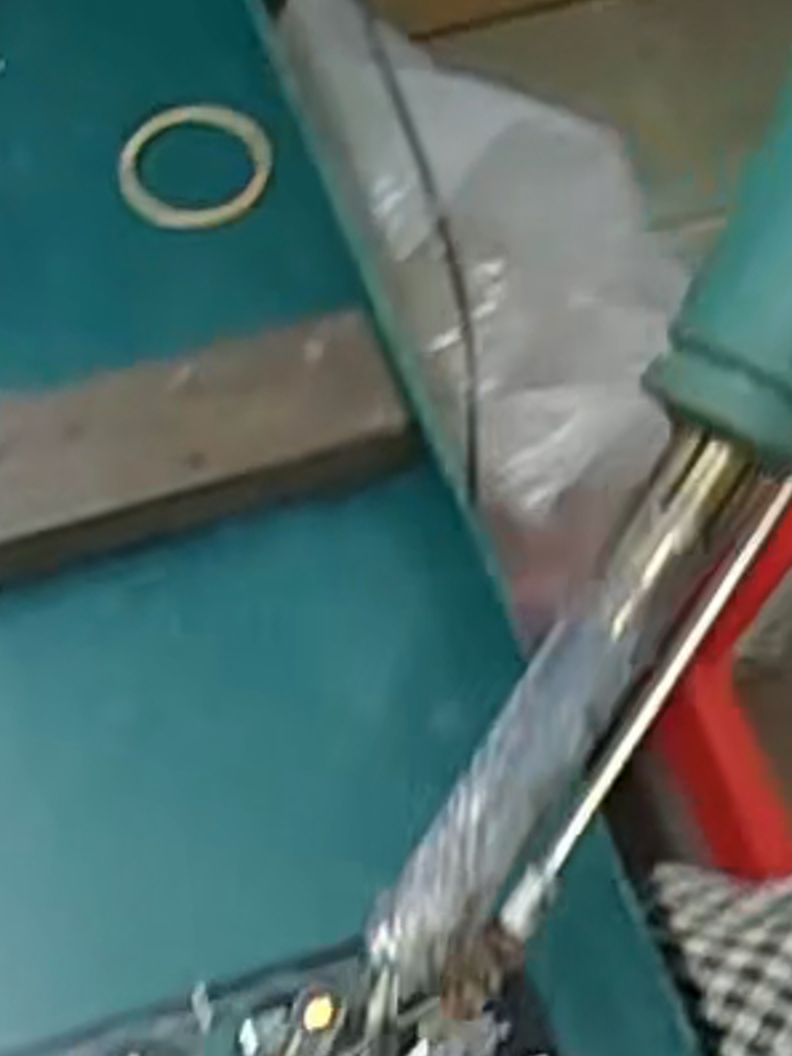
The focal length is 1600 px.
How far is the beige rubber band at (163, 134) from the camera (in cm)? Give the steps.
Endpoints: (116, 165), (274, 165)
True span ≈ 3.4 cm
Apparent span = 274 - 116 = 158 px
Distance = focal length * true span / apparent span = 1600 * 3.4 / 158 = 34.4 cm
